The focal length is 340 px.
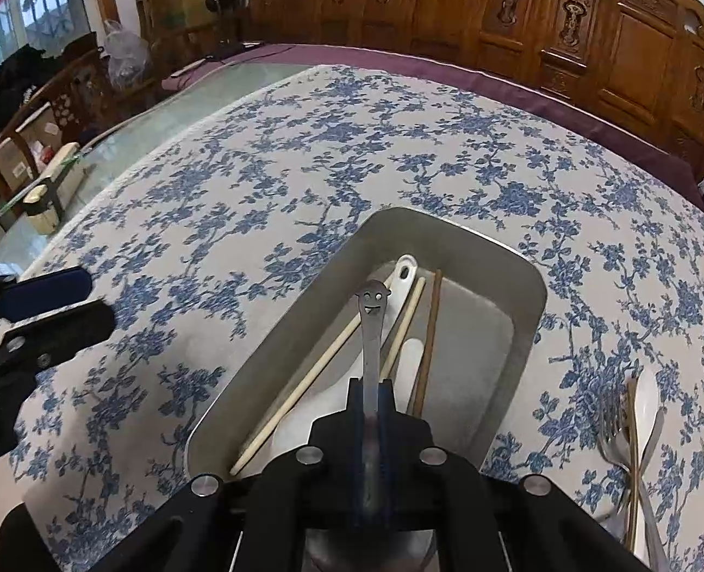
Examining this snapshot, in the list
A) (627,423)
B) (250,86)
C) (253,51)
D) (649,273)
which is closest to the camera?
(627,423)

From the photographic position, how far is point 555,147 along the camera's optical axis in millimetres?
380

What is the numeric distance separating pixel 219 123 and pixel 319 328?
0.416m

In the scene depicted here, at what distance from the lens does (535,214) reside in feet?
0.957

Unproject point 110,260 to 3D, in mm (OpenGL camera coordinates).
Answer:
(-258, 31, -289)

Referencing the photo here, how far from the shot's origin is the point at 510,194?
1.021ft

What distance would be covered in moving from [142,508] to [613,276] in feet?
1.390

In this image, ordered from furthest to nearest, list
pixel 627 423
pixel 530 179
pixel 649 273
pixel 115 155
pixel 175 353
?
pixel 115 155
pixel 530 179
pixel 649 273
pixel 175 353
pixel 627 423

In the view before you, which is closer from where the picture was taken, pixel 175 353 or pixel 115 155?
pixel 175 353

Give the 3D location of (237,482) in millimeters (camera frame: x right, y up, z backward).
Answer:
(-30, -49, -71)

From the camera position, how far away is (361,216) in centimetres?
29.4

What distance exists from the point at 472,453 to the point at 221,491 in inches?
5.93

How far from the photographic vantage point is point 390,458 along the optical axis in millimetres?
79

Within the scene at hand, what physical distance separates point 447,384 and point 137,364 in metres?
0.228

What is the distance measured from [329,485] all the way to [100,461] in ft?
0.726

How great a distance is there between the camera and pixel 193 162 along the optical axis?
38.2 cm

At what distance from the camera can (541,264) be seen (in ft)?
0.832

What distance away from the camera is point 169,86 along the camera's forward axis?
42.64 inches

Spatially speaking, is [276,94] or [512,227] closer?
[512,227]

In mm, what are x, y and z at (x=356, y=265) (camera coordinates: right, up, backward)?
(3, 14, -223)

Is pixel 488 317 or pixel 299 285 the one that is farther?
pixel 299 285

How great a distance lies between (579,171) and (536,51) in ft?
2.667

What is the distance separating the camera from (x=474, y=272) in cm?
22.3
